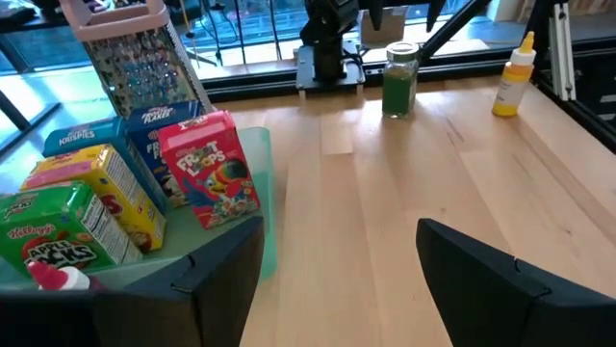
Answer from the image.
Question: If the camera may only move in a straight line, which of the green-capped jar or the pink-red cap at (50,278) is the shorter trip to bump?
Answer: The pink-red cap.

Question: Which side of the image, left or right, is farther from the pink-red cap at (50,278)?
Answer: Right.

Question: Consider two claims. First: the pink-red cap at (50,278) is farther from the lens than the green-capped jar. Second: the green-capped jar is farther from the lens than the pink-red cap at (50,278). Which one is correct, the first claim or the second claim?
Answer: The second claim.

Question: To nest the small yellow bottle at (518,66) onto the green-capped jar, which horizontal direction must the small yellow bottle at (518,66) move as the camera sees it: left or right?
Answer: Left.

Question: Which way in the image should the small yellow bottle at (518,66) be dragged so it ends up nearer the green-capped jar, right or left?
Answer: Left.

